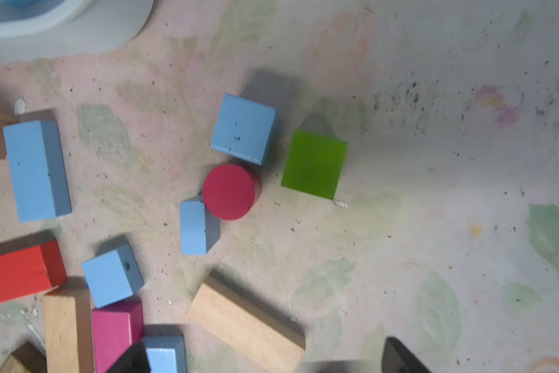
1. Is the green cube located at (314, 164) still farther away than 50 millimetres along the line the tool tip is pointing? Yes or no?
Yes
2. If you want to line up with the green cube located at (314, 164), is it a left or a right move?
Right, I think.
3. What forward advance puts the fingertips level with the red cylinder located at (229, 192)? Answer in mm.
Looks like 83 millimetres.
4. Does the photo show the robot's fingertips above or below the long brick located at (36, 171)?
The robot's fingertips appear below the long brick located at (36, 171) in the photo.
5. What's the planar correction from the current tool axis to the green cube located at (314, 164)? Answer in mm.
Go 28 millimetres to the right and 23 millimetres up.
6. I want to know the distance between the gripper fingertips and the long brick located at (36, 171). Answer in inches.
Something like 7.3 inches.
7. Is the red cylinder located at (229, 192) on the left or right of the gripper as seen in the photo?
Hmm, left.
